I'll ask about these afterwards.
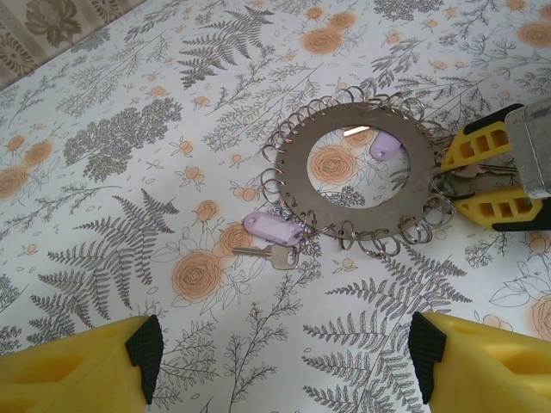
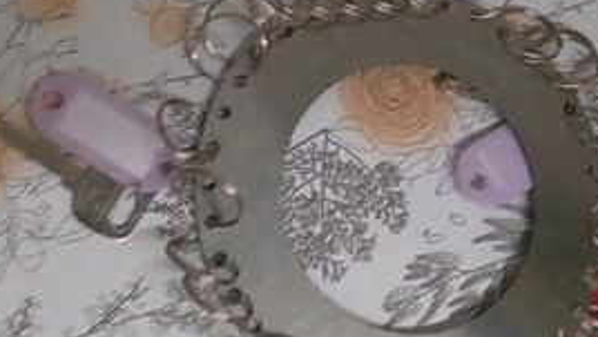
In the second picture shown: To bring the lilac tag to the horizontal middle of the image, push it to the right.
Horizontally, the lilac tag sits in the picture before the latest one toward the right.
